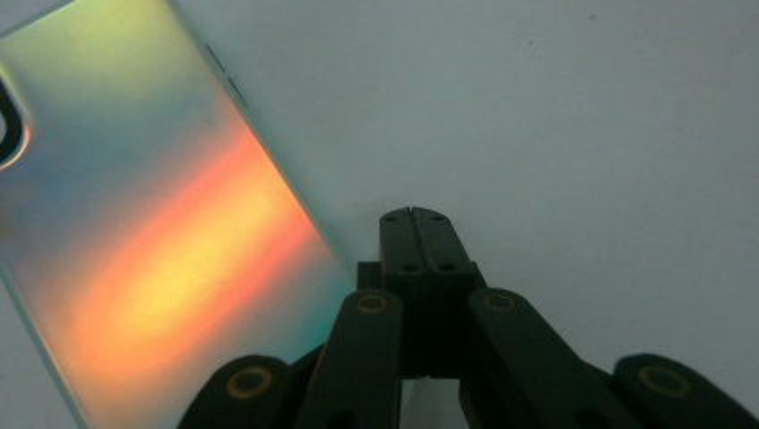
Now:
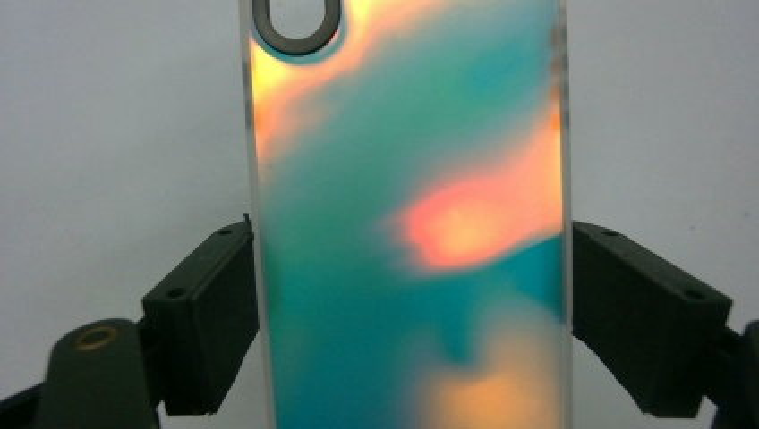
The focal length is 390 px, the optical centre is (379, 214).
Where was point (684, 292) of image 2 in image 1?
on the gripper
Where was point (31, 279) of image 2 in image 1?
out of view
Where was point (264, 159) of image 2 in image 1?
moved
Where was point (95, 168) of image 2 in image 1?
out of view
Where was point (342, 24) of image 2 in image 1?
moved
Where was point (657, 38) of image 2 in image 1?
out of view
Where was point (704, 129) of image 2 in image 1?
out of view
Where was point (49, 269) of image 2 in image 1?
out of view
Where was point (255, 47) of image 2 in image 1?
out of view
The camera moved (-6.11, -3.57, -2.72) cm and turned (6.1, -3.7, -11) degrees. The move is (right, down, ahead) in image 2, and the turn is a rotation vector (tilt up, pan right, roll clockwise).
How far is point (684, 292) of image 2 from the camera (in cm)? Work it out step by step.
Same point in image 1: it moves with the camera, so can't triangulate
Estimated depth ~ 6.1 cm
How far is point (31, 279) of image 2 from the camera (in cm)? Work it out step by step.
Same point in image 1: out of view, so can't triangulate
Estimated depth ~ 13.5 cm
